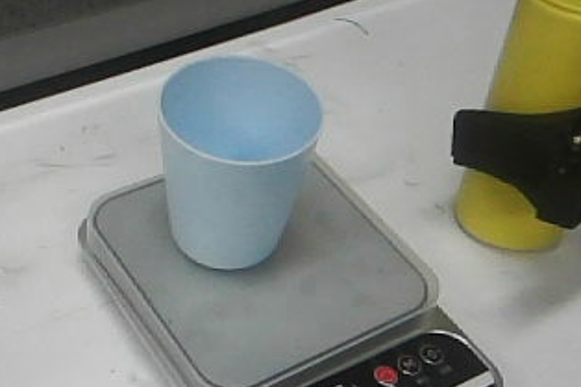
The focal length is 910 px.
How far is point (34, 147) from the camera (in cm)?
56.1
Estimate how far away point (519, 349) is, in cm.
48.3
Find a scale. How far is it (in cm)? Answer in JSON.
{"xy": [311, 356], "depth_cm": 42.7}
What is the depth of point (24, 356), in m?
0.460
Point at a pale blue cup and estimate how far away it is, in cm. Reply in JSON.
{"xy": [241, 119], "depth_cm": 44.0}
